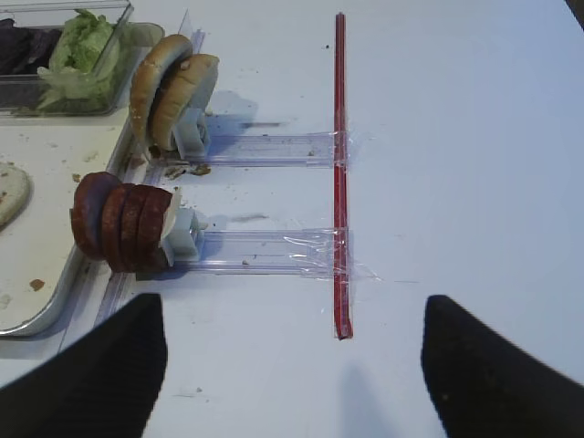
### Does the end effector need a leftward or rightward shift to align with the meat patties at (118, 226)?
left

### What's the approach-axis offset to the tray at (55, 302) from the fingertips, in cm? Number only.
16.0

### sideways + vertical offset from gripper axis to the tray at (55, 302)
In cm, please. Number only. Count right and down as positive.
-16.0, 9.8

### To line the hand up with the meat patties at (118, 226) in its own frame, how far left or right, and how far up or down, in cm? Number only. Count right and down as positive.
-11.5, 4.7

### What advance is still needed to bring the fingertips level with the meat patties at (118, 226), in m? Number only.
0.171

